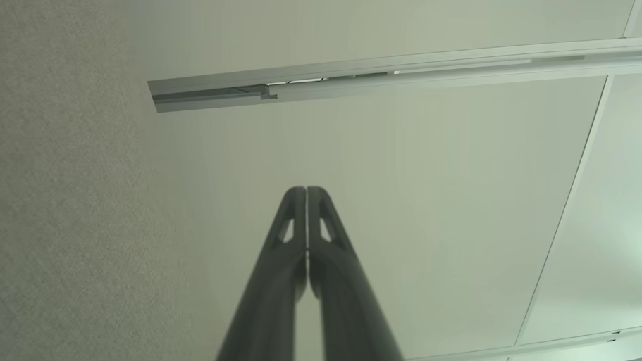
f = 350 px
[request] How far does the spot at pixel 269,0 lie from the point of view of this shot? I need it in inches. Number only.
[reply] 24.8
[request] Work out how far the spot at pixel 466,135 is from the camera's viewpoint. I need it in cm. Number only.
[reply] 83.7
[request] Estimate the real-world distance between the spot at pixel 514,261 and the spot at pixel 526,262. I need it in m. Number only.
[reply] 0.045
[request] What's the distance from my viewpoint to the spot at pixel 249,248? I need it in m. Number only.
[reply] 0.923
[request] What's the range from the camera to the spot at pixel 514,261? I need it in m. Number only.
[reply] 1.069
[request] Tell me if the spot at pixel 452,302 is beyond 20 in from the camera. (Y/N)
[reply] Y
